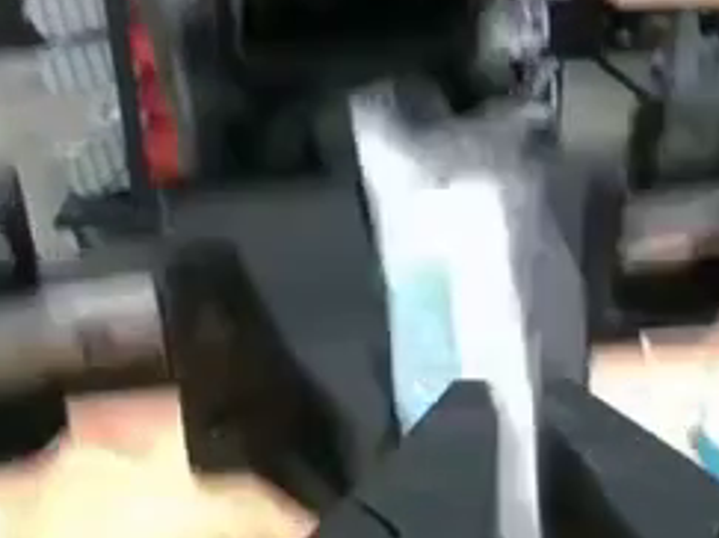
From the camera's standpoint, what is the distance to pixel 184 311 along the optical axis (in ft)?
0.497

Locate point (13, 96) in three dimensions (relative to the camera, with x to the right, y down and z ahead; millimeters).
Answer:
(-1334, -671, 3785)

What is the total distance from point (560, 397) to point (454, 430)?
1.6 cm

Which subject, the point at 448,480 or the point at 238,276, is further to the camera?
the point at 238,276

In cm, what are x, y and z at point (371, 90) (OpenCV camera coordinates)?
(0.2, -3.3, 17.7)

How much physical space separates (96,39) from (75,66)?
105 millimetres

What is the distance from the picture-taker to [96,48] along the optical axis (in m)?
2.539

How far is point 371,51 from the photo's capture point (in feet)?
0.563

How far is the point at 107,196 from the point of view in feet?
8.983

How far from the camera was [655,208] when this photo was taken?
0.187 meters

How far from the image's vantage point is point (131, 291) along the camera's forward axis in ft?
0.554

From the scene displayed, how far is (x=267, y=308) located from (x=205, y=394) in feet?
0.078

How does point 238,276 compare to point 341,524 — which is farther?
point 238,276

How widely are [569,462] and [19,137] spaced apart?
349.0cm

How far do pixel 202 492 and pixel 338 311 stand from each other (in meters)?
0.350

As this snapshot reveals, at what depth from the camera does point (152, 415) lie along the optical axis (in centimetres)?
53.5

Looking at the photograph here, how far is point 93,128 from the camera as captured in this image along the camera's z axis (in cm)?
267.2

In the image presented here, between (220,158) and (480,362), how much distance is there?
7.8 cm

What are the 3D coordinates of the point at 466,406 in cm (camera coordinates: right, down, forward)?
(1.1, 1.4, 9.6)

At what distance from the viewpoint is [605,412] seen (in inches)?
3.69
